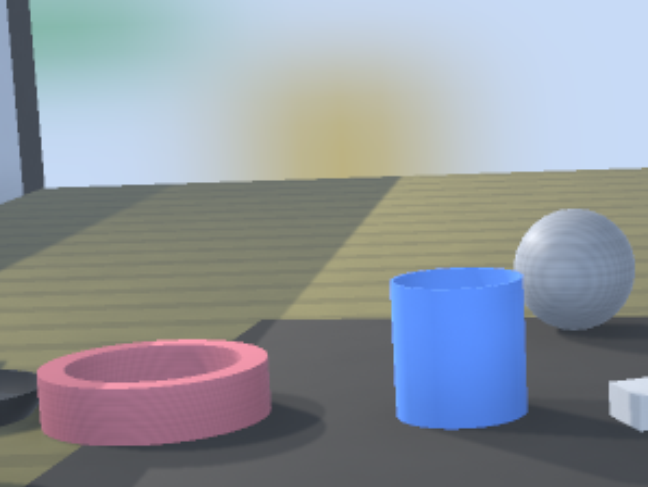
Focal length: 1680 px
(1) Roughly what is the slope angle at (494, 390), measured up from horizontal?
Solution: ~90 degrees
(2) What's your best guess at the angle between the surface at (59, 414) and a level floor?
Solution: ~90 degrees
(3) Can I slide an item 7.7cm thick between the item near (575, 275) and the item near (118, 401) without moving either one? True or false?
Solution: true
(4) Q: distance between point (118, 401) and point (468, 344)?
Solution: ~14.4cm
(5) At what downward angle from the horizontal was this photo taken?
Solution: ~8 degrees
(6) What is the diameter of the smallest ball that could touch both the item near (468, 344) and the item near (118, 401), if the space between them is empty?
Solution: ~5.7cm
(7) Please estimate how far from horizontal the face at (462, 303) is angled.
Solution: ~90 degrees
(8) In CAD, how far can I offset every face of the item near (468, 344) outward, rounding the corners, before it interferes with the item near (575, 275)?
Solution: ~12.2cm
